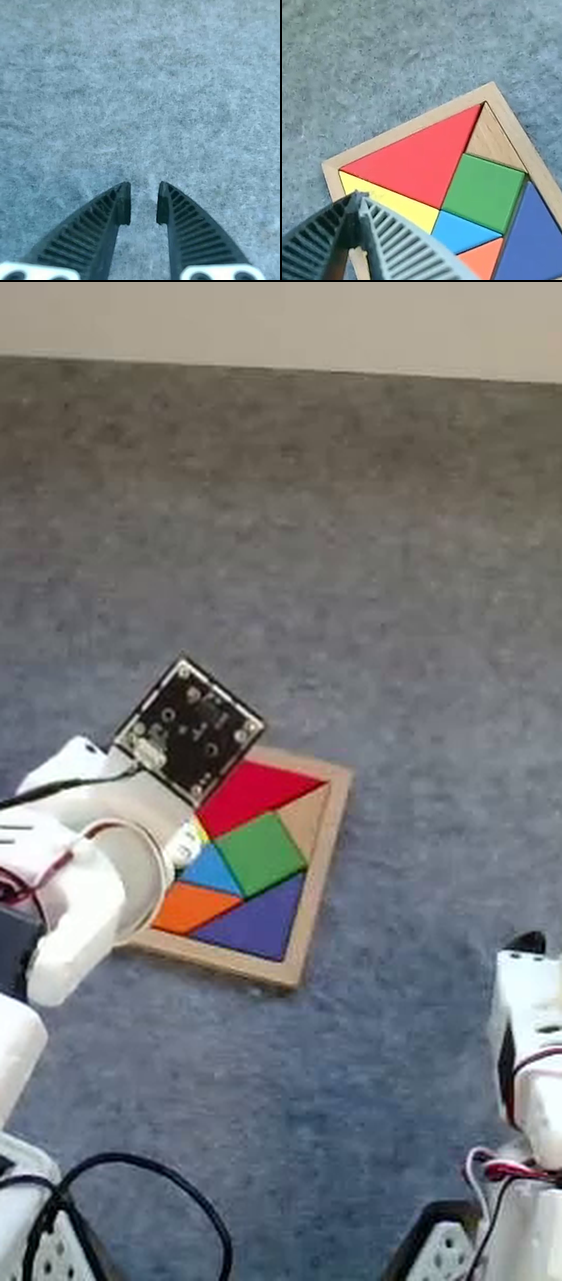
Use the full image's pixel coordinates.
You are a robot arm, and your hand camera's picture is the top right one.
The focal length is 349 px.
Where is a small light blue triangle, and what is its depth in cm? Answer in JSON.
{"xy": [459, 233], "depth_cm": 19.3}
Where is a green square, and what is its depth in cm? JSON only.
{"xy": [482, 191], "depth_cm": 19.7}
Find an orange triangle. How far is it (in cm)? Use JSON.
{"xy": [487, 257], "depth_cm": 18.6}
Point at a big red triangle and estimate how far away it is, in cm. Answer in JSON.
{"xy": [421, 160], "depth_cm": 21.3}
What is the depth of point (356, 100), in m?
0.25
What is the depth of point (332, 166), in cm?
22.9
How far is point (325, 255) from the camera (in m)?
0.10
